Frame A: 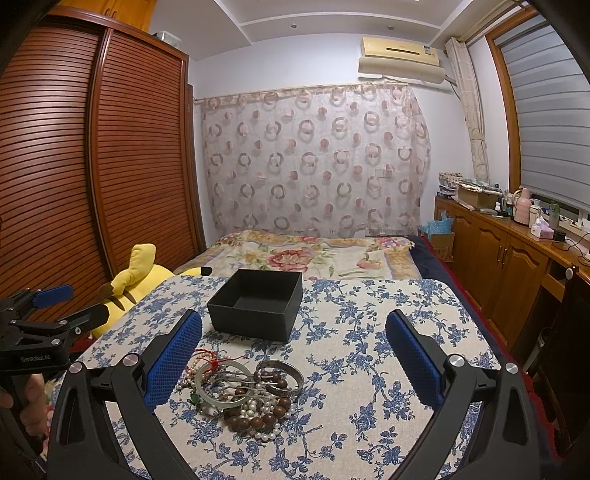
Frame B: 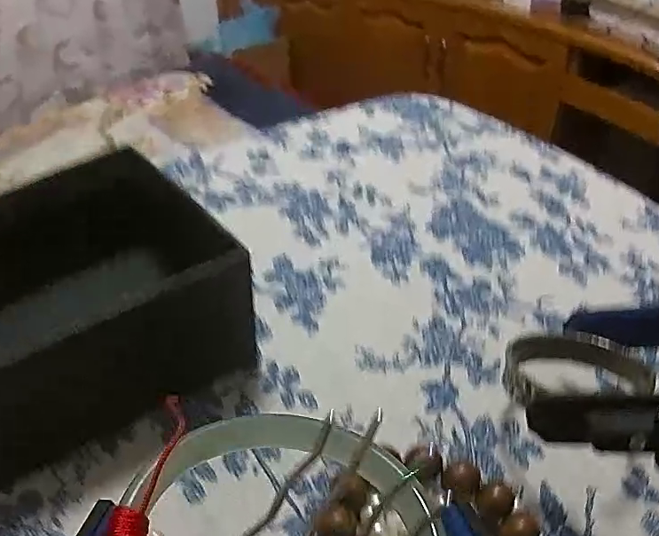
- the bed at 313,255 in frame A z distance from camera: 4.4 feet
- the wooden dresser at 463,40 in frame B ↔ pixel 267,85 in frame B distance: 1.8 feet
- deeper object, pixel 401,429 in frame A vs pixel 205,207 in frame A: Pixel 205,207 in frame A
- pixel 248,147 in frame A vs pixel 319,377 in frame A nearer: Pixel 319,377 in frame A
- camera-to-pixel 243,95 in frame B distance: 4.2 feet
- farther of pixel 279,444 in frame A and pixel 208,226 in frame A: Pixel 208,226 in frame A
